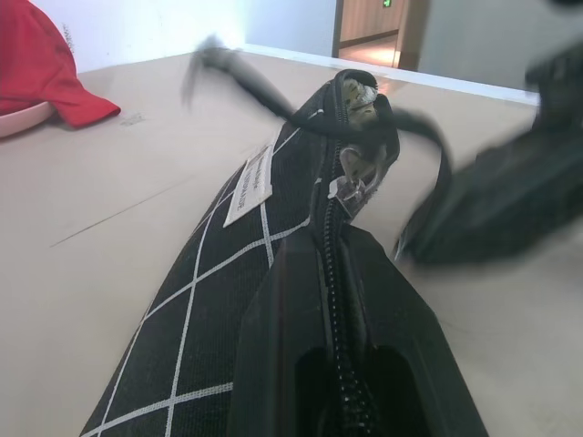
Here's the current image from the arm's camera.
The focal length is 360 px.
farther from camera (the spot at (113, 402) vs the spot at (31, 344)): The spot at (31, 344).
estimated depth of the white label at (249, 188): 15 centimetres.
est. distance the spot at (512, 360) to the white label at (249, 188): 14 centimetres.
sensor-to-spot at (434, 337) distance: 6 centimetres.
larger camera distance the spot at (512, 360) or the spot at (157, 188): The spot at (157, 188).
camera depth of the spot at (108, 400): 13 centimetres.
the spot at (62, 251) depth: 21 centimetres.
